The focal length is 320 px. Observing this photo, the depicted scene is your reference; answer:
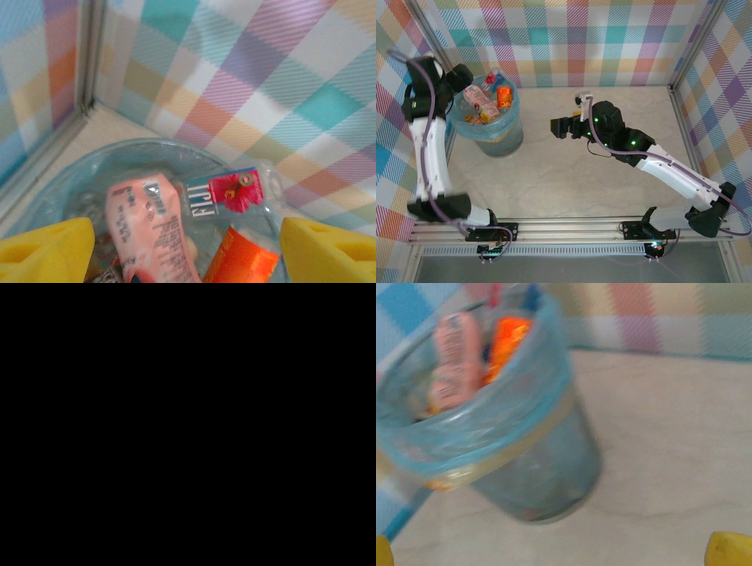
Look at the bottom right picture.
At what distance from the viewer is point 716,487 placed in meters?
0.451

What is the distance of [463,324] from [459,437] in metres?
0.176

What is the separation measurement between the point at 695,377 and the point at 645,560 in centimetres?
35.0

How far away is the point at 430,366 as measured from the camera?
1.623 feet

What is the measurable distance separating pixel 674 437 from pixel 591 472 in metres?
0.149

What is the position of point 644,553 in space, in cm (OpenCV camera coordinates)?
(10.8, 17.4, 42.7)

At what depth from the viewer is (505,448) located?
36.5 cm

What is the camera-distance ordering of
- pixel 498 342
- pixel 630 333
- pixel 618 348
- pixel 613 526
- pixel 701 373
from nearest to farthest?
pixel 498 342
pixel 613 526
pixel 701 373
pixel 630 333
pixel 618 348

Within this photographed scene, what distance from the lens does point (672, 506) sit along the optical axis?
45.5cm

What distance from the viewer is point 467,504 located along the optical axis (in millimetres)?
601

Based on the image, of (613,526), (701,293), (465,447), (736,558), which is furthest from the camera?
(701,293)

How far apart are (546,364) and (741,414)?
340 millimetres

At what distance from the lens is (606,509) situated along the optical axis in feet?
1.603

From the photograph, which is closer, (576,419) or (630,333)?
(576,419)

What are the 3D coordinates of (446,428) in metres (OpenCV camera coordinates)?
(-0.119, 0.004, 0.313)

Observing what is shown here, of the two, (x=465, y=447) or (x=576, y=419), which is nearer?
(x=465, y=447)

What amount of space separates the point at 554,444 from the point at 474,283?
485mm

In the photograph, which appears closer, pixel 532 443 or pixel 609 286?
pixel 532 443

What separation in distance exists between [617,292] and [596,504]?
42.1cm

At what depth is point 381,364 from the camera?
587 mm

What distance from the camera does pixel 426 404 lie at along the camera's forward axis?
0.475m

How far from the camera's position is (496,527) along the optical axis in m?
0.541

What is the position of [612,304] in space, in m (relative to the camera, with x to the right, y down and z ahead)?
(0.101, -0.252, 0.674)
